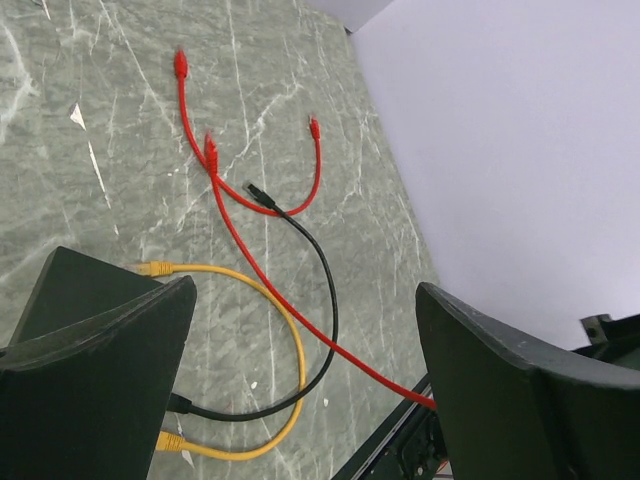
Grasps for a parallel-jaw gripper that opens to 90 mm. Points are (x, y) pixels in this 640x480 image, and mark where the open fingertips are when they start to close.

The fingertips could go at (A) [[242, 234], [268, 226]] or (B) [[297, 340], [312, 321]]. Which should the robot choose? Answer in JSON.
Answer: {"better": "B", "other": "misses"}

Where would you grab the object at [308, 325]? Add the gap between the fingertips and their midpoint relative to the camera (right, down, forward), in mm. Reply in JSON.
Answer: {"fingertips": [[304, 351], [312, 321]], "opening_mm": 39, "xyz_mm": [-12, 108, 455]}

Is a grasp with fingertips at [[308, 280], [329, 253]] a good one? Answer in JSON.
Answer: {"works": true}

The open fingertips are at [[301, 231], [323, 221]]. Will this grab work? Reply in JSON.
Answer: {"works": false, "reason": "finger_hits_object"}

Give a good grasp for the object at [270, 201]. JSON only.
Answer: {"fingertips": [[300, 220], [300, 250]]}

